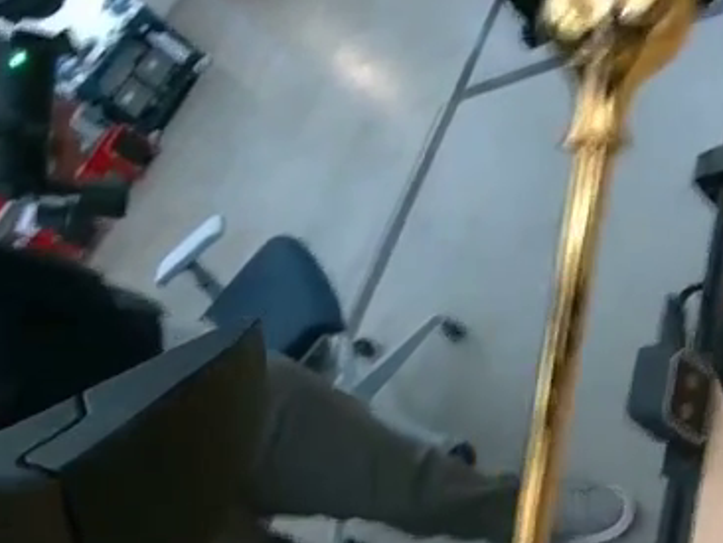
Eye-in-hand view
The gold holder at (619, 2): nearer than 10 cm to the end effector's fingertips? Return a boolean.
True
